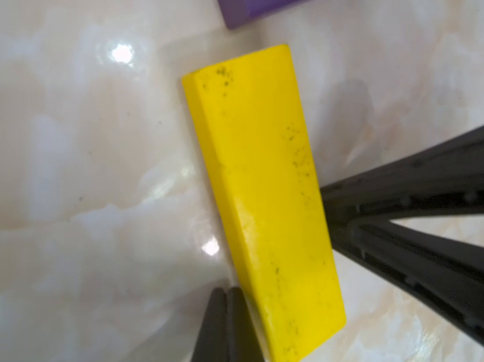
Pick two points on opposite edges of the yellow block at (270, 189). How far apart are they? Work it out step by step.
True span ≈ 8.5 cm
Opposite edges: (233, 59), (315, 347)
Span in the image = √((315 - 233)² + (347 - 59)²) = 299 px
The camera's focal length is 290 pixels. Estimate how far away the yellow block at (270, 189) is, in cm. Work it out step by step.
Distance from the camera = focal length × true span / span in the image = 290 × 8.5 / 299 = 8.2 cm
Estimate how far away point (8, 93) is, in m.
0.071
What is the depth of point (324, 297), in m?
0.091
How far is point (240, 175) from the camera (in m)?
0.077
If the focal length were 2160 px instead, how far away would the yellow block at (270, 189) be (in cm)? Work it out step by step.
Distance from the camera = focal length × true span / span in the image = 2160 × 8.5 / 299 = 61.4 cm
